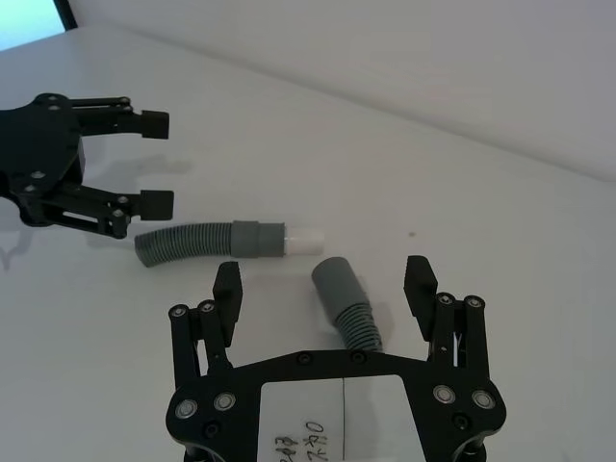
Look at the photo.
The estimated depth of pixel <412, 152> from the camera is 36.3 centimeters.
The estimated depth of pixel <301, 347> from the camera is 23.1 centimeters.
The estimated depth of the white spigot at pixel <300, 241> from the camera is 27.4 centimeters.
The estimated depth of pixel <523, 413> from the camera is 20.8 centimeters.
